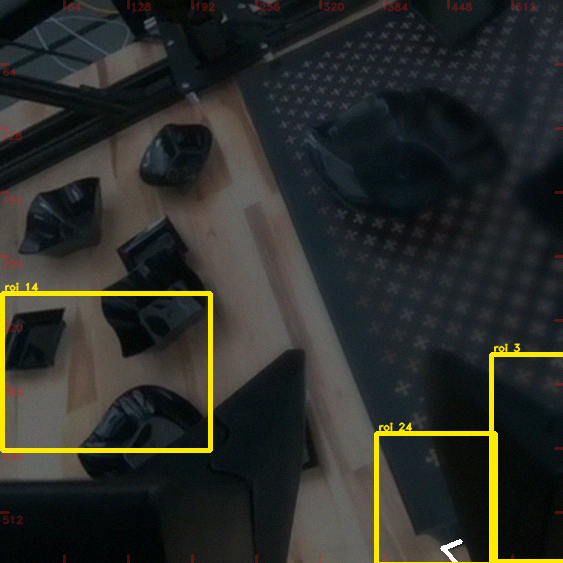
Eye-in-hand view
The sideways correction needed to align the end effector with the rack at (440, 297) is 4.3 centimeters right.
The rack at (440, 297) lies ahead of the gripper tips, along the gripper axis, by 12.5 centimeters.
